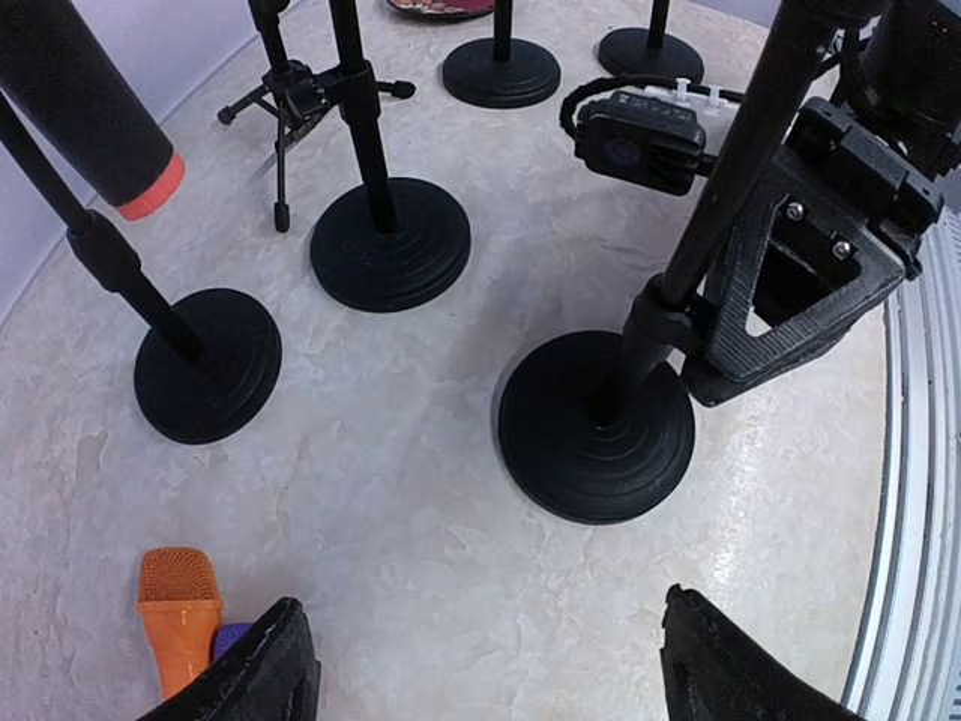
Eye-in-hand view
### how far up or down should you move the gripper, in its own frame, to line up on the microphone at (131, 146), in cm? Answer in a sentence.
The gripper's vertical error to the microphone at (131, 146), expressed in its own frame, is 9 cm up.

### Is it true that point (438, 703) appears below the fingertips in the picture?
Yes.

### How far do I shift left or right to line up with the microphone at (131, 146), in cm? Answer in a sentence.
For the fingers to line up with the microphone at (131, 146), the hand should shift 12 cm to the left.

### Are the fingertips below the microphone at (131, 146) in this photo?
Yes.

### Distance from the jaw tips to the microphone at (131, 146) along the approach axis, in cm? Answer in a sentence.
In the gripper's forward direction, the gap from the tips to the microphone at (131, 146) measures 10 cm.

